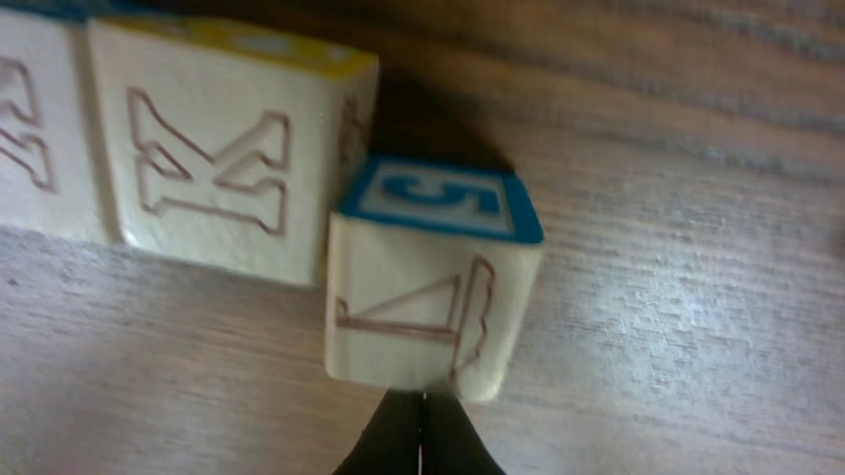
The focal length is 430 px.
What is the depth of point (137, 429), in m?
0.129
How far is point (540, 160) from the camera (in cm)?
8.1
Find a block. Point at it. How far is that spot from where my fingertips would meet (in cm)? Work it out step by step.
Where the fingertips would meet: at (417, 393), depth ≈ 9.5 cm
Block: at (436, 236), depth ≈ 5.5 cm
Forward = object depth - fingertip depth = 5.5 - 9.5 = -4.0 cm
Right of the fingertips ≈ 0.2 cm
Down from the fingertips ≈ -3.5 cm
Straight-line distance = √(forward² + right² + down²) = √((-4.0)² + 0.2² + (-3.5)²) = 5.3 cm
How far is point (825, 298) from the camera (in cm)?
8.9
